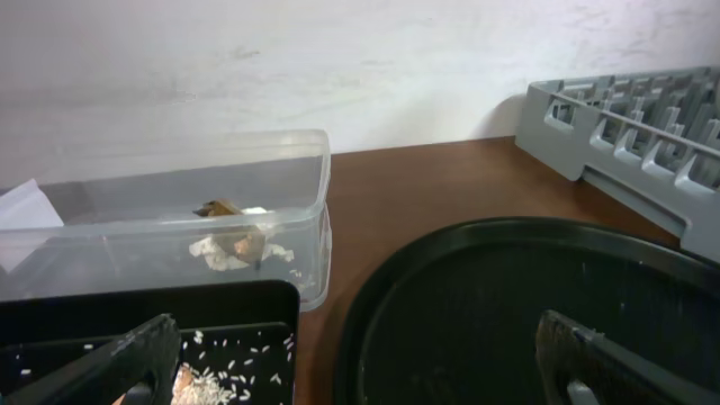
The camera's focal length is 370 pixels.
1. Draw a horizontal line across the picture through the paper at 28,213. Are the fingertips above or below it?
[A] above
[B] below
[B]
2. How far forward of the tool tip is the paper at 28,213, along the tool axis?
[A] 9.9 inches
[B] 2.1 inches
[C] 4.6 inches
[A]
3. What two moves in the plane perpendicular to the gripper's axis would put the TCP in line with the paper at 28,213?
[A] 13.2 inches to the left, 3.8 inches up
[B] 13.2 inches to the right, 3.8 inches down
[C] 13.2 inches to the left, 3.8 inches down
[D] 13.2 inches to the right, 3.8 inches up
[C]
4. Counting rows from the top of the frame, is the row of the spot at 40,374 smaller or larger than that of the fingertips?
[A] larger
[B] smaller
[A]
